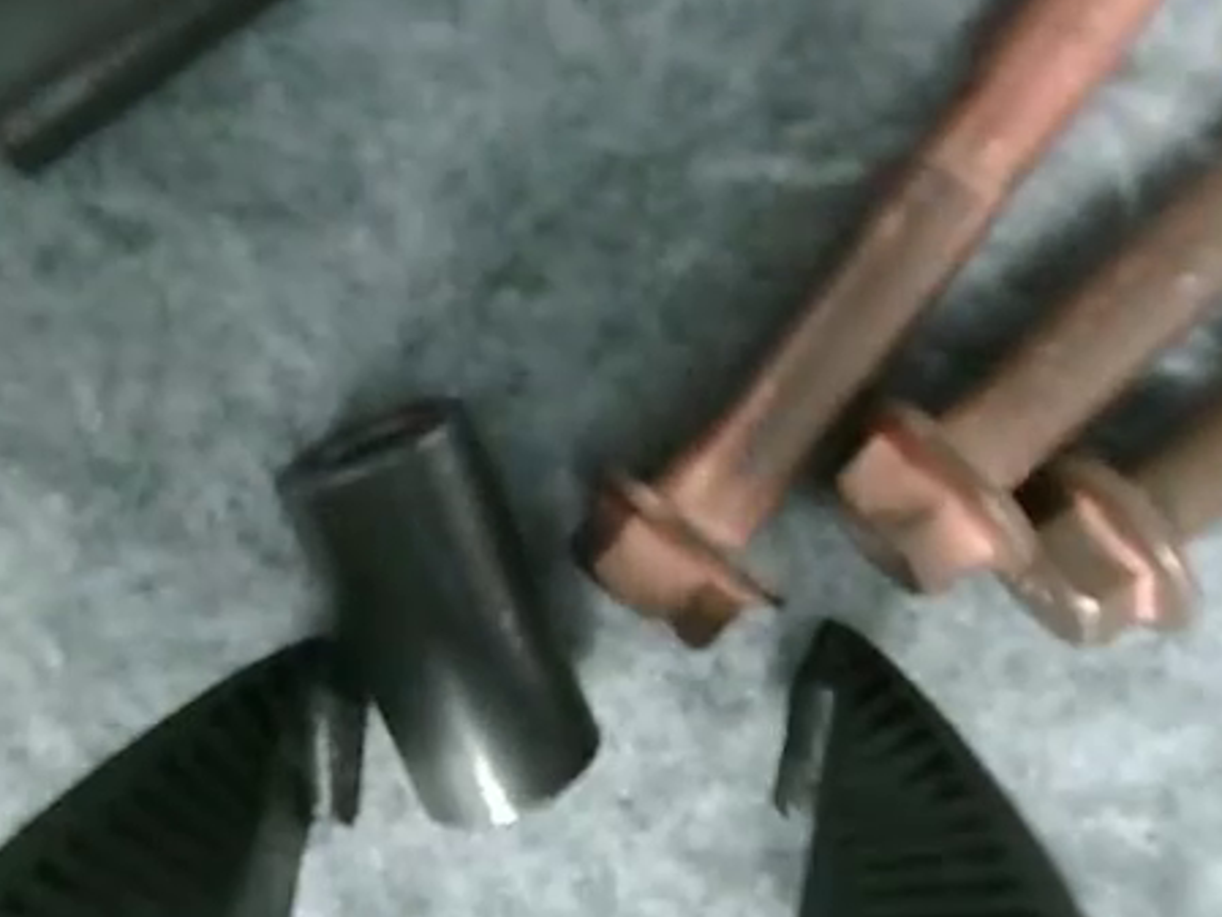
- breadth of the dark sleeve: 0.018 m.
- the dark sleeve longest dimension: 0.037 m.
